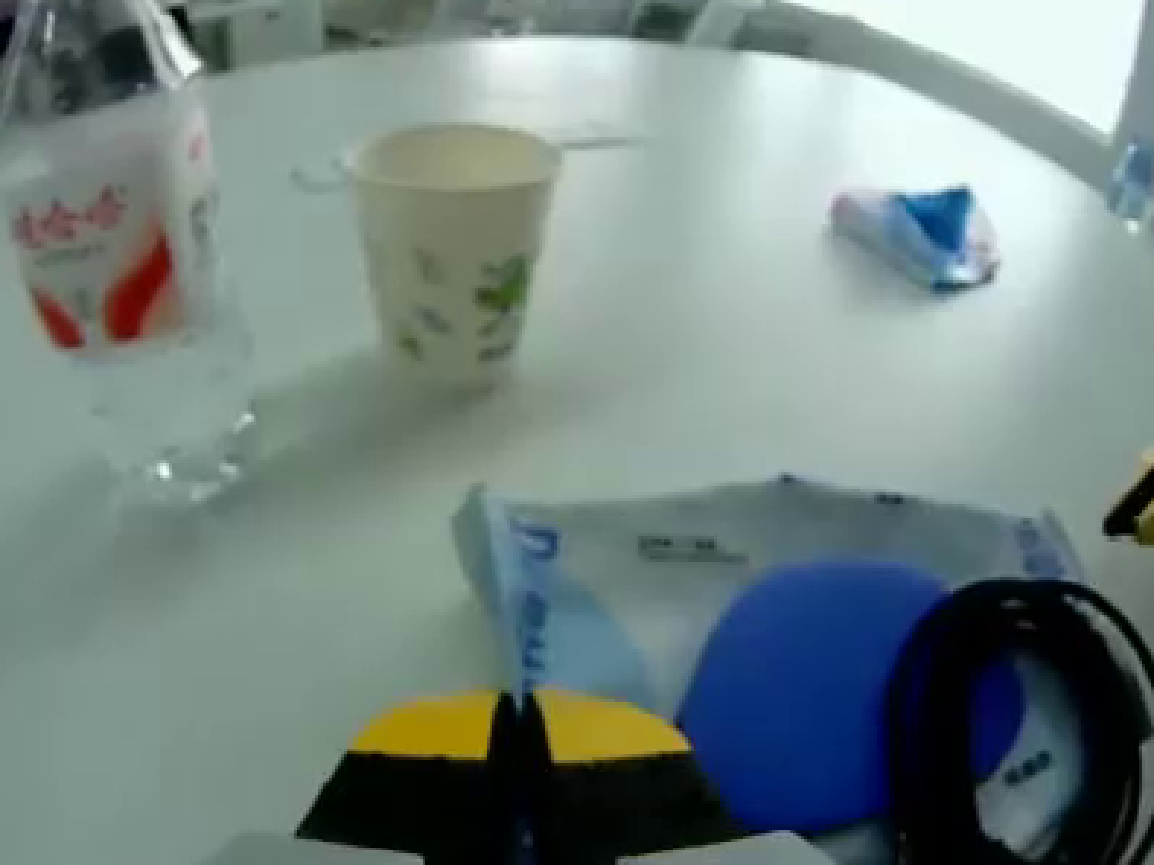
If the blue packet near column 916, row 231 tows the paper cup behind it, which way is the pair heading in the image, left or right?
Answer:
right
Measuring how far the paper cup is from the blue packet near column 916, row 231, with the tape's end hooked on the blue packet near column 916, row 231, which way does the tape run across the photo: right or left?
Answer:
left
If the paper cup gets picked up only if it is not closer to the camera than the blue packet near column 916, row 231, does the paper cup get picked up?
Answer:
no
